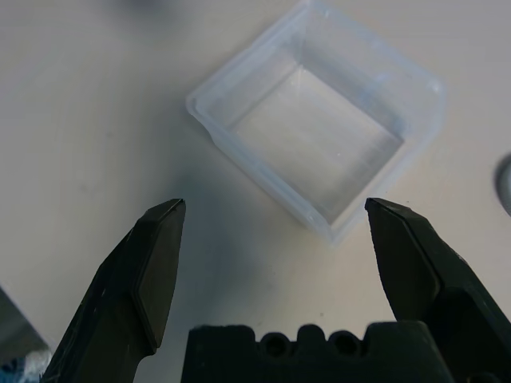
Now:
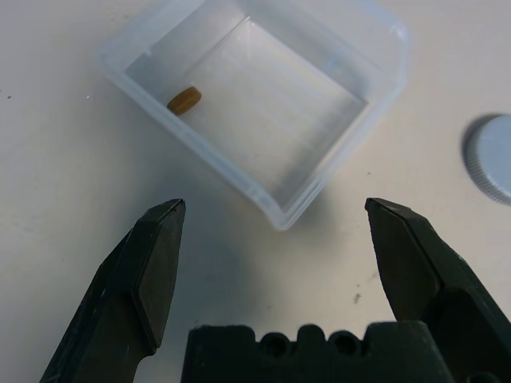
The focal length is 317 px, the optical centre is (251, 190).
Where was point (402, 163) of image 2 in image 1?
[436, 194]
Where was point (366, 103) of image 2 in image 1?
[403, 141]
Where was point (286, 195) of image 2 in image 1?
[332, 217]
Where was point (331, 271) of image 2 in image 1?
[372, 285]
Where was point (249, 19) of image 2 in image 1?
[302, 67]
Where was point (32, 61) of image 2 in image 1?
[122, 98]
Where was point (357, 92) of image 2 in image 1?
[395, 130]
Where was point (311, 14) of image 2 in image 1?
[355, 64]
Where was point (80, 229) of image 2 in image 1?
hidden
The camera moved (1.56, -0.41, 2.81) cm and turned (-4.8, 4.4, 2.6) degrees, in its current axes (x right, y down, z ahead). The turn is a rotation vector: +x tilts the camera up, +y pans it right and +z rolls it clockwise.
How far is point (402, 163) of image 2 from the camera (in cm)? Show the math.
Same point in image 1: (436, 194)
Lens distortion: small
Corrected for the turn = (436, 194) rotated by (4.8, -4.4, -2.6) degrees = (405, 160)
Disparity in x = 405 - 402 = 3 px, too small to triangulate
Estimated depth ~ 16.3 cm
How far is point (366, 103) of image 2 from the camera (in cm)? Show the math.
Same point in image 1: (403, 141)
Lens distortion: small
Corrected for the turn = (403, 141) rotated by (4.8, -4.4, -2.6) degrees = (373, 109)
Disparity in x = 373 - 366 = 7 px, too small to triangulate
Estimated depth ~ 17.2 cm
